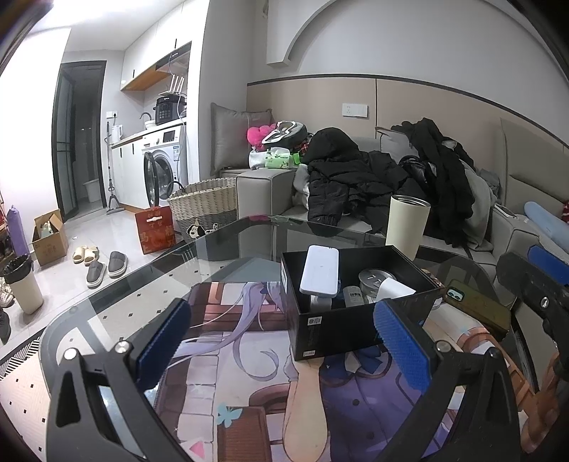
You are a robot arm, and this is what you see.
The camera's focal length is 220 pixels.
[request] Can you tell how far the white cylinder near (x=393, y=288) is from the camera? I need it in cm. (Use "N/A" if it's out of view.)
[reply] 23.2 centimetres.
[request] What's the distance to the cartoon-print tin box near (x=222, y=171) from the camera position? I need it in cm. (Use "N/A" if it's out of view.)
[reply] N/A
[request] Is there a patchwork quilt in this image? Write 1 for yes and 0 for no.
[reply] 0
[request] how far away is the spot at (x=202, y=121) from the spot at (x=315, y=92)
I need it in cm.
[reply] approx 81.4 centimetres
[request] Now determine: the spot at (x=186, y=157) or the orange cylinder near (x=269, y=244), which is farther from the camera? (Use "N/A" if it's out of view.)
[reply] N/A
